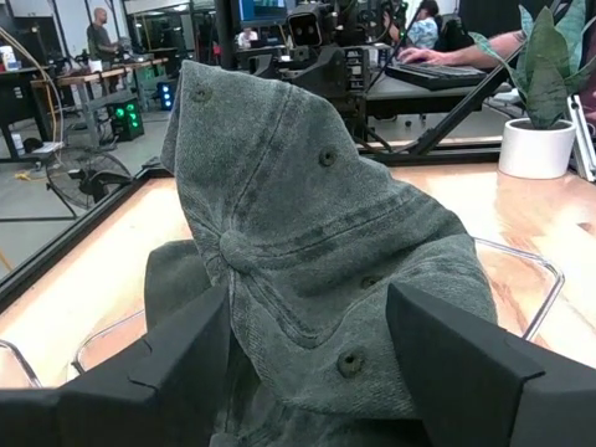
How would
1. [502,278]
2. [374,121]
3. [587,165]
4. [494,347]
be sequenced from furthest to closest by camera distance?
[374,121] → [587,165] → [502,278] → [494,347]

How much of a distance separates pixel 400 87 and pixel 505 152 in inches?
23.26

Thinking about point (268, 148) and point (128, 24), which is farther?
point (128, 24)

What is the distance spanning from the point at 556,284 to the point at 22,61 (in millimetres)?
5336

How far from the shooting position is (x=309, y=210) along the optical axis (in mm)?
165

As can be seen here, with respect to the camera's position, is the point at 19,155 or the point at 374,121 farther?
the point at 19,155

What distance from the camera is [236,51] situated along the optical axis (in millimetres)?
1145

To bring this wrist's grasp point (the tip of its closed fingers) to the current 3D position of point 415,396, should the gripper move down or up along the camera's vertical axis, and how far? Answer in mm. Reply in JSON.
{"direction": "down", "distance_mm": 19}

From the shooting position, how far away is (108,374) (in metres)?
0.059

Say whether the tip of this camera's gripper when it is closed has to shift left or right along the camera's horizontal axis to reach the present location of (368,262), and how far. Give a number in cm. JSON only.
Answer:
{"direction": "right", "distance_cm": 2.5}

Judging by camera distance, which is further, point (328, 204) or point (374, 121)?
point (374, 121)

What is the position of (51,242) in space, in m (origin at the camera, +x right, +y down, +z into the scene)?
(-0.323, 0.025, 0.500)

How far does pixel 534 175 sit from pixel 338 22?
0.380 m

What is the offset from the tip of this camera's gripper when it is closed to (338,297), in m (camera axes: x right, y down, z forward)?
(0.014, 0.008, 0.045)

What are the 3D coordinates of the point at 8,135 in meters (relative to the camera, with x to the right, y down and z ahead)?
(-3.282, -0.994, 4.282)

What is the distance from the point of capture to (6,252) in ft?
7.993

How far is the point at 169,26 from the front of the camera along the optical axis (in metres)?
5.458

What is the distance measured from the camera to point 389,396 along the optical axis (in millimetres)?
112

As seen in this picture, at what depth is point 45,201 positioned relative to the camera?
3272 mm

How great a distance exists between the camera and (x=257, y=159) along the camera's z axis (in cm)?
16.0

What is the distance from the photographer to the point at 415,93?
1.106m

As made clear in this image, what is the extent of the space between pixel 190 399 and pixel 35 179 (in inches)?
181.87

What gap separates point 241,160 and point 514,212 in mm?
484

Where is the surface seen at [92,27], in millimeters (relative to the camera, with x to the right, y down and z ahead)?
(-2615, -2491, 4912)

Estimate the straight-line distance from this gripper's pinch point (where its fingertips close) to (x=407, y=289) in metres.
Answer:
0.027

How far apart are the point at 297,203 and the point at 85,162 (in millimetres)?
2810

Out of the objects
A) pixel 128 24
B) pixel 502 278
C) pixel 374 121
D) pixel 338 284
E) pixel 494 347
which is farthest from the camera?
pixel 128 24
